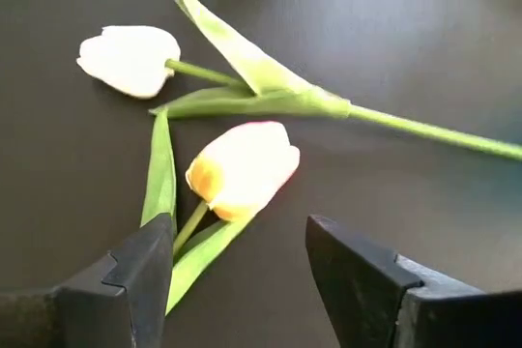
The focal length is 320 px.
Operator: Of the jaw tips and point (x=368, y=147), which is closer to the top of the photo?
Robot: Point (x=368, y=147)
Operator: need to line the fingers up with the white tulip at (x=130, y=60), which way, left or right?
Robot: Left
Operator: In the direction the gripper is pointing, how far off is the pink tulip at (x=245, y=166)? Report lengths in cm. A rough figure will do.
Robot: ~2cm
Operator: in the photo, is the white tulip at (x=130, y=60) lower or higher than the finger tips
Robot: Higher
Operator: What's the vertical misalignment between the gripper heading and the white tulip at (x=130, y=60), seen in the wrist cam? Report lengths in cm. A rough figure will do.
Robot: 5cm up
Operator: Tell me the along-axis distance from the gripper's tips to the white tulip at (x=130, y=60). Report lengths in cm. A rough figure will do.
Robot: ~6cm
